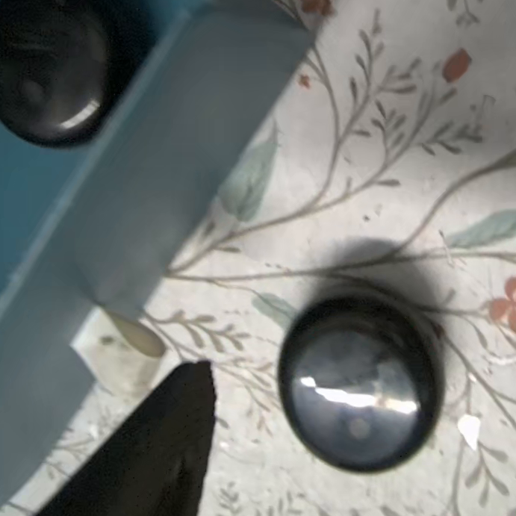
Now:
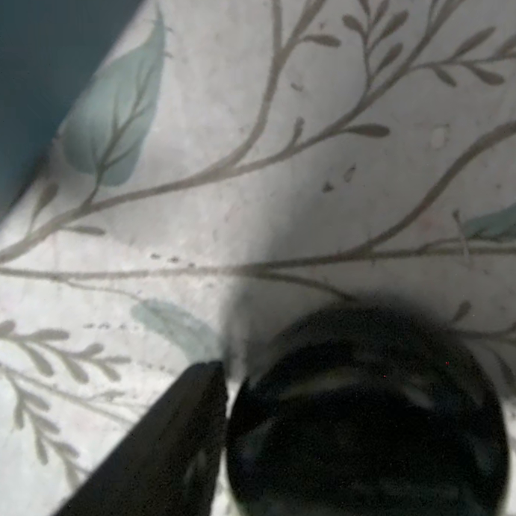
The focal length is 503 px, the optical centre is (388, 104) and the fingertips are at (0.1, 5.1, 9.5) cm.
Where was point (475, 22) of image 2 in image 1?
[442, 119]
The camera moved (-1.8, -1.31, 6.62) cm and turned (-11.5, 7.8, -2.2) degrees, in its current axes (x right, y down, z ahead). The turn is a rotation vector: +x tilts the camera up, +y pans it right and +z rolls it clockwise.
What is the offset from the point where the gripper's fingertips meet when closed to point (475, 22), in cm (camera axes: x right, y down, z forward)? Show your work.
Same point in image 1: (442, 119)
Lens distortion: small
Without the rotation = (442, 119) rotated by (11.5, -7.8, 2.2) degrees = (375, 18)
Shift in x = 375 - 475 = -100 px
Pixels from centre = 375 - 388 = -13 px
Depth = (focal length * move right - pixels from centre * move ahead) / shift = (503 * (-1.8) - (-13) * 6.62) / (-100) = (-905.4 - (-86.06)) / (-100) = -819.34 / (-100) = 8.2 cm
Right of the camera = (x - centre x) * depth / focal length = (475 - 388) * 8.2 / 503 = 1.4 cm
Down from the camera = (y - centre y) * depth / focal length = (22 - 104) * 8.2 / 503 = -1.3 cm
From the fingertips = (right, down, depth) - fingertips = (1.4, -1.3, 8.2) - (0.1, 5.1, 9.5) = (1.3, -6.4, -1.3) cm
Is that point where the fingertips would close? no
